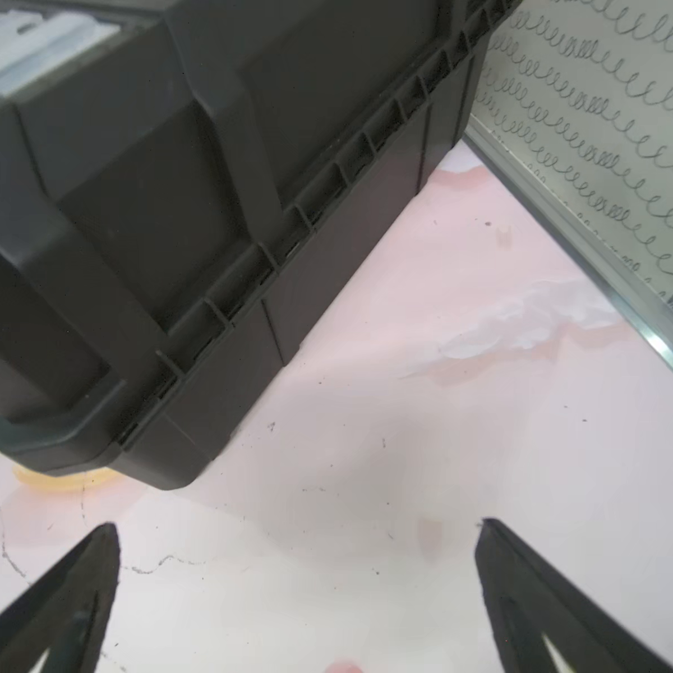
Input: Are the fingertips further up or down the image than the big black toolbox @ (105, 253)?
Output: The fingertips are further down in the image.
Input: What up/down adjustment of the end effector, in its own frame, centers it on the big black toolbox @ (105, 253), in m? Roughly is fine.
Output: Shift 0.06 m up.
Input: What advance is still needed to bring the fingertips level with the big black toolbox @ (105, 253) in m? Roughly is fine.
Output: 0.05 m from the fingertips.
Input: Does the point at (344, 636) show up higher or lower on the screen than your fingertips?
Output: The point at (344, 636) is lower in the frame.
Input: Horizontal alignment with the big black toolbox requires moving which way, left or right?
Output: The answer is left.
